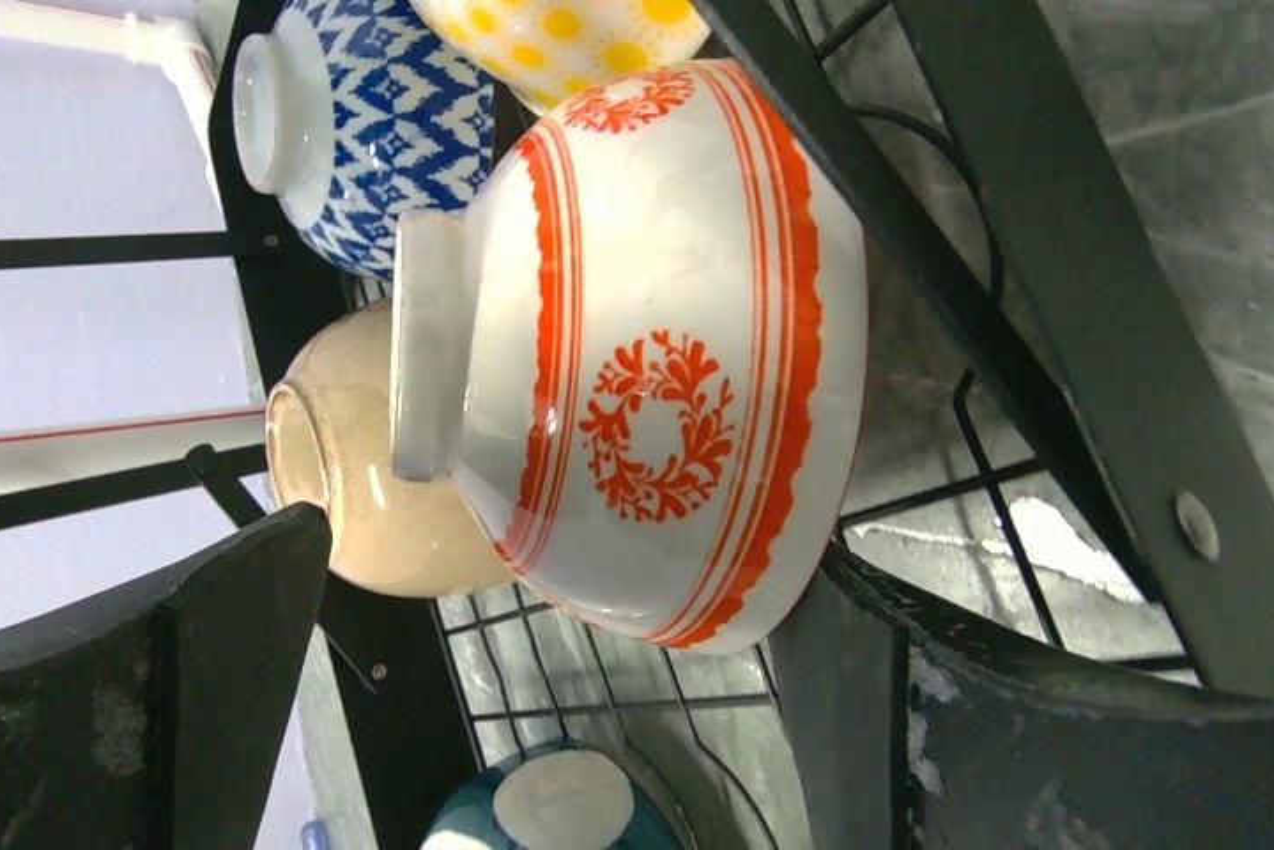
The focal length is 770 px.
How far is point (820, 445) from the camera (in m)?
0.10
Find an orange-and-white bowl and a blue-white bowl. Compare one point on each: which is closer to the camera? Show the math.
Orange-and-white bowl: pixel (630, 310), depth: about 10.2 cm
Blue-white bowl: pixel (360, 98), depth: about 23.0 cm
Comparison: 10.2 < 23.0
Closer to the camera: orange-and-white bowl
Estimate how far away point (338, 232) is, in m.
0.26
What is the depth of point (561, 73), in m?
0.18
